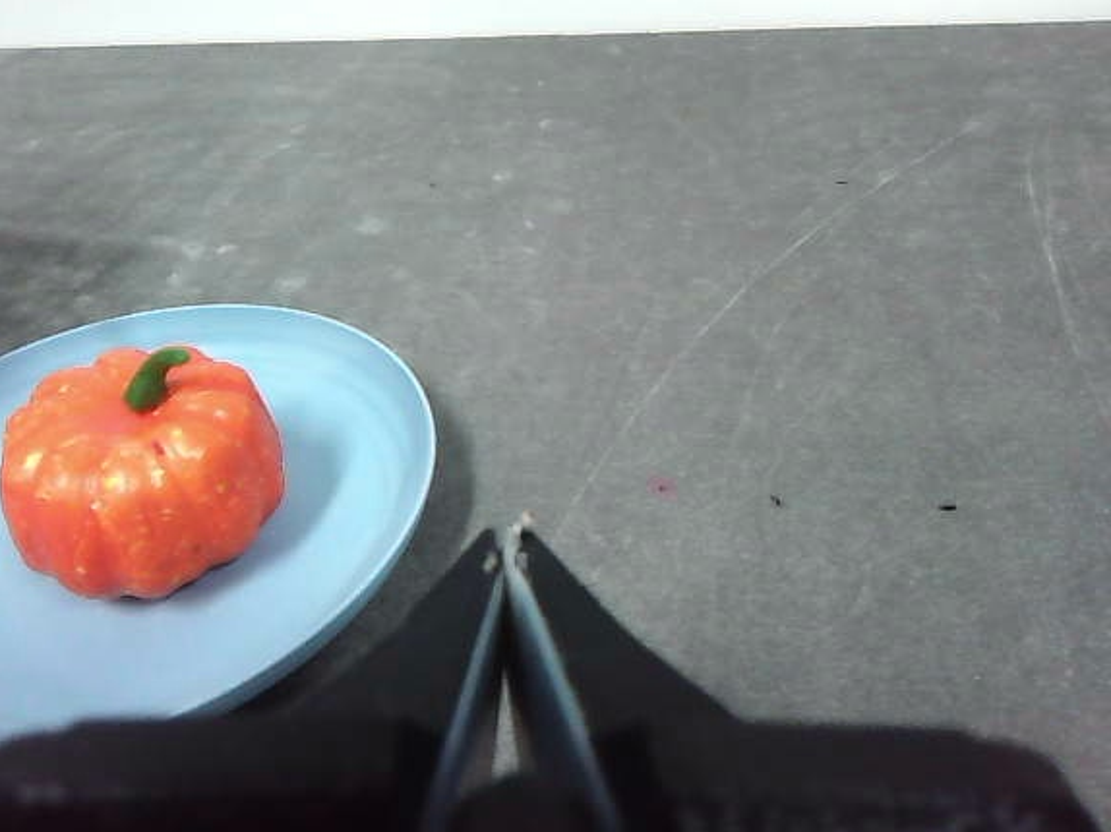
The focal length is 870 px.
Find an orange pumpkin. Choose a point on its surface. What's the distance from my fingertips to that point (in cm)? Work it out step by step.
Where the fingertips would meet: at (506, 550), depth ≈ 13.4 cm
Orange pumpkin: at (140, 461), depth ≈ 23.9 cm
Ahead = object depth - fingertip depth = 23.9 - 13.4 = 10.5 cm
Right of the fingertips ≈ -10.0 cm
Down from the fingertips ≈ -0.4 cm
Total distance = √(ahead² + right² + down²) = √(10.5² + (-10.0)² + (-0.4)²) = 14.5 cm
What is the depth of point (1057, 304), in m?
0.37
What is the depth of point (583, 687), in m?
0.08
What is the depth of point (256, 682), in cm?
21.8
